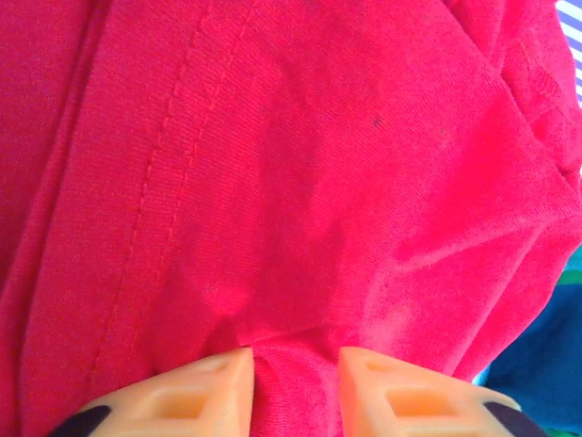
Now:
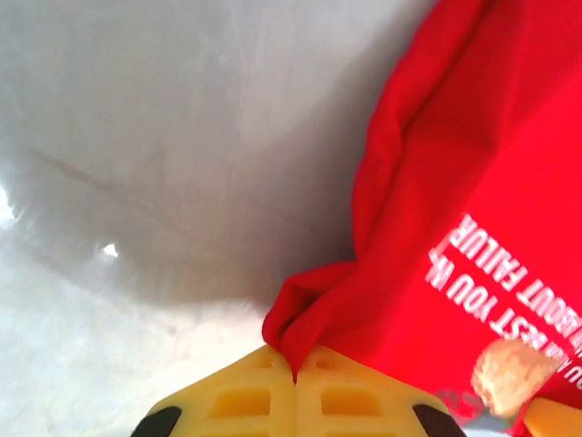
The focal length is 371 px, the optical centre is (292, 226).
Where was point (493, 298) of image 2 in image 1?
out of view
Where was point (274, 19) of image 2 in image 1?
out of view
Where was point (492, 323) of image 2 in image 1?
out of view
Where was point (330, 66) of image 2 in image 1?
out of view
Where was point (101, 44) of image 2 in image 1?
out of view
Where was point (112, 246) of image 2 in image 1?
out of view
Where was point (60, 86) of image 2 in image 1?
out of view
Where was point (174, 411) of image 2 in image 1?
on the gripper
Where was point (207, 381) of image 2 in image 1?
on the gripper
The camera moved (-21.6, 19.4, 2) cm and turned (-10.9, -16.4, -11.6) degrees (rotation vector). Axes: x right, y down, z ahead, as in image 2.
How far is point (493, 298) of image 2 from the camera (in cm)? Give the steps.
In image 1: out of view, so can't triangulate
Depth ~ 11.5 cm
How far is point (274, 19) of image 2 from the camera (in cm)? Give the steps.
In image 1: out of view, so can't triangulate
Depth ~ 6.6 cm
